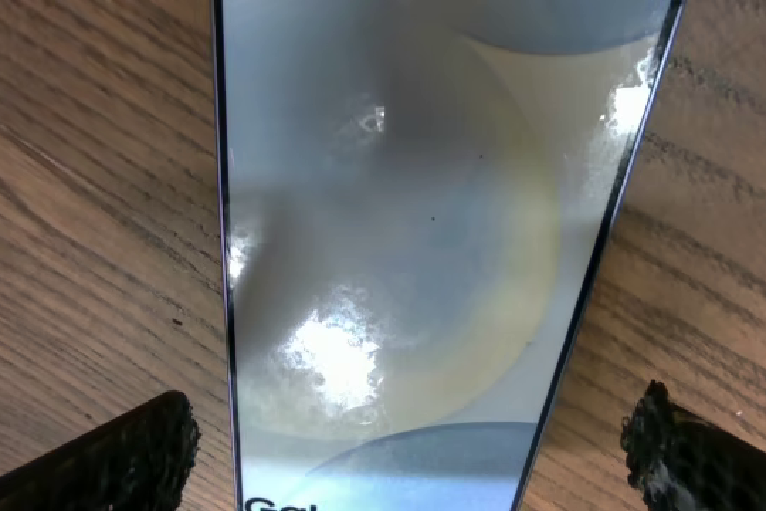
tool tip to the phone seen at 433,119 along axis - 1.6 cm
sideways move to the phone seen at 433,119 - 0.3 cm right
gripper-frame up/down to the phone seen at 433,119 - 5.8 cm up
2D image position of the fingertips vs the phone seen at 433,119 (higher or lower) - lower
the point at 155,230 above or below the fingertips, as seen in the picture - above
